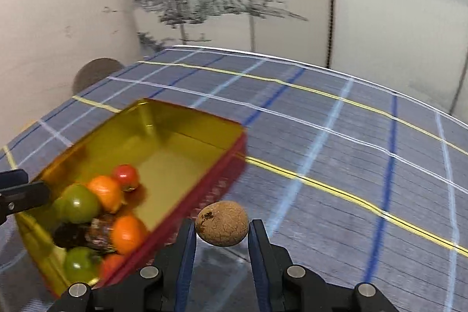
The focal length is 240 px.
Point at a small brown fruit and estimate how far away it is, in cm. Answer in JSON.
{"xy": [223, 221], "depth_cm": 11.1}
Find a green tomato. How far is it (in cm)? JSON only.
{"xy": [81, 265], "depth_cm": 16.3}
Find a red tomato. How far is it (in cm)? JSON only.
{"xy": [126, 173], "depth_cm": 24.6}
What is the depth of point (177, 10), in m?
1.24
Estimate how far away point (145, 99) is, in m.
0.32
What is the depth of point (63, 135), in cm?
37.5
